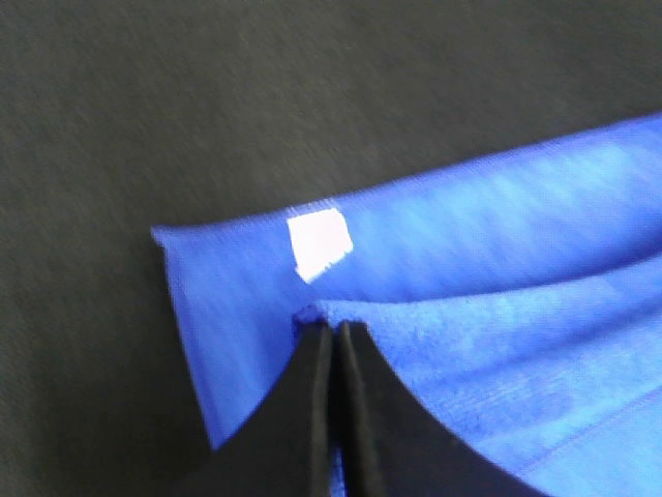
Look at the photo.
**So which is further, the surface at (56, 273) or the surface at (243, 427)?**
The surface at (56, 273).

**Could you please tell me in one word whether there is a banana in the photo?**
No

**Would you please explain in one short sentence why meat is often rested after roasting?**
Resting helps the meat keep its juices when it is carved.

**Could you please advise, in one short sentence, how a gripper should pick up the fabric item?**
Pinch a raised fold or edge gently and lift slowly so the fabric doesn't slip.

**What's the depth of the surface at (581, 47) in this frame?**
Approximately 34.2cm.

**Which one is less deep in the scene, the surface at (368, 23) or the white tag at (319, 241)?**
The white tag at (319, 241).

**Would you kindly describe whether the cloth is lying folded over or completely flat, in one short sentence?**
The cloth is partly folded over on itself.

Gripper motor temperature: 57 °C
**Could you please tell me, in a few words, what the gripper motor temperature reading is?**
57 °C

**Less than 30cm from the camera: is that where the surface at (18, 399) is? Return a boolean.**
True

